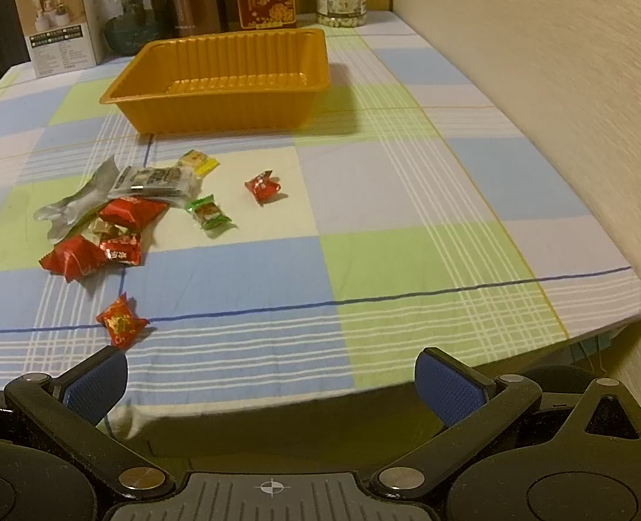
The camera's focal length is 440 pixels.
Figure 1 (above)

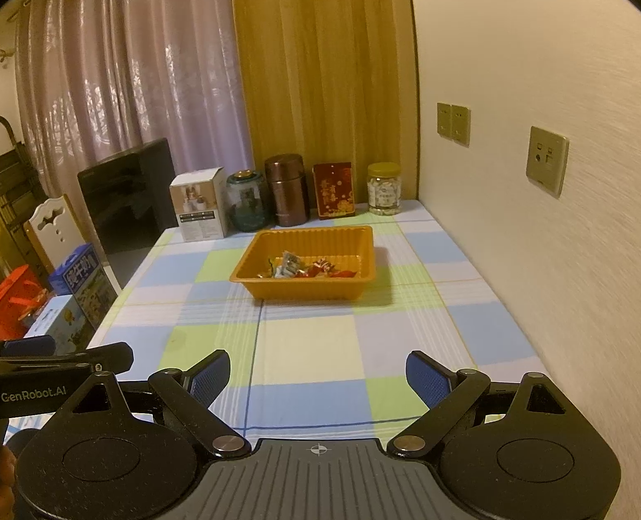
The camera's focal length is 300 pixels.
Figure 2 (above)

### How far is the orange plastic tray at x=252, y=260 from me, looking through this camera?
64.8 cm

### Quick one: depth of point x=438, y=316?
51.2 cm

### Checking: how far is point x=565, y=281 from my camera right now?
33.8 cm

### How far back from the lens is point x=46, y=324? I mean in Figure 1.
31.1 cm

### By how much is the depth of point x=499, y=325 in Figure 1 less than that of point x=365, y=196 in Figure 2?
63.7 cm

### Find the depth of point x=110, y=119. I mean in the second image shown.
140.9 cm

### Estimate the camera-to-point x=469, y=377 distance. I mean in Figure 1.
10.1 cm

